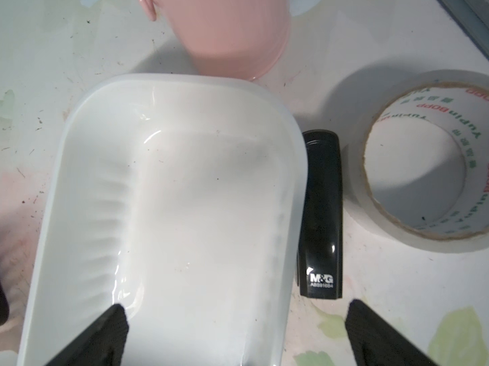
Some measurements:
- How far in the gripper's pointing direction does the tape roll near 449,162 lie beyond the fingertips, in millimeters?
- Estimated 79 mm.
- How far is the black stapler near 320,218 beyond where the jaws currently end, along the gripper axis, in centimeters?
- About 5.0 cm.
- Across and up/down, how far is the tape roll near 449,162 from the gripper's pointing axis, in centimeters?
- In the end effector's frame, pointing the fingers straight at the tape roll near 449,162 calls for a shift of 14.5 cm to the right and 3.2 cm up.
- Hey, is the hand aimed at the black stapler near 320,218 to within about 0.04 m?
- No
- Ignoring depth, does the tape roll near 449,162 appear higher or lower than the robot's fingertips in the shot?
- The tape roll near 449,162 is higher in the shot.
